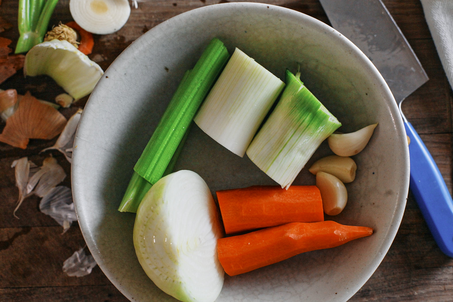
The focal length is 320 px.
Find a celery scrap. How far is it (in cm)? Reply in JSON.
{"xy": [174, 125], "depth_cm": 20.6}
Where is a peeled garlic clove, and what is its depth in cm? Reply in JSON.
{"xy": [350, 141], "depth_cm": 20.2}
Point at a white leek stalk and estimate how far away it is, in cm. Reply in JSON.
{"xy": [291, 133], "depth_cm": 19.7}
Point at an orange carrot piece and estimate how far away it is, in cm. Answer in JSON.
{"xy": [282, 243], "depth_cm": 19.7}
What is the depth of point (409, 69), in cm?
23.0
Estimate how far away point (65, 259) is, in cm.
23.0
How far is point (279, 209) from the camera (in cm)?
20.6
